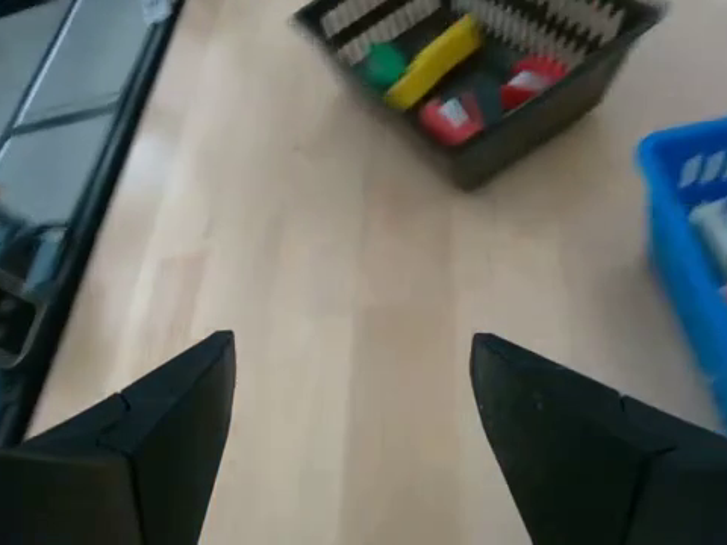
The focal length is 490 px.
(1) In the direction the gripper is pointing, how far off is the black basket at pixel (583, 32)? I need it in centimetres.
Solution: Approximately 16.7 cm.
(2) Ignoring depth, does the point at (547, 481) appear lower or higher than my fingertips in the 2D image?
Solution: The point at (547, 481) is lower in the 2D image.
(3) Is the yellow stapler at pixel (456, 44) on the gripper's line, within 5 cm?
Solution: No
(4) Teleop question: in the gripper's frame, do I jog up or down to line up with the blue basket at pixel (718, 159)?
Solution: To aim directly at the blue basket at pixel (718, 159), the end effector must shift, in its own frame, up.
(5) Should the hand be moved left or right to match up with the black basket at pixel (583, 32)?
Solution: I'm going with right.
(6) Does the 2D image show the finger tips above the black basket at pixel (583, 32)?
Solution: No.
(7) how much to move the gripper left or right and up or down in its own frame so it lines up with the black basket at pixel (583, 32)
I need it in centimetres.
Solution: It's 12.1 cm to the right and 8.1 cm up.
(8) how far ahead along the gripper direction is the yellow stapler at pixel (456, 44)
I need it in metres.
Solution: 0.216 m or so.
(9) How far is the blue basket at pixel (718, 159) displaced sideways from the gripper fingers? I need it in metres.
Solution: 0.133 m to the right, more or less.
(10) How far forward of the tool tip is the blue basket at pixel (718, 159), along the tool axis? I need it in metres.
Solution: 0.080 m along the approach axis.
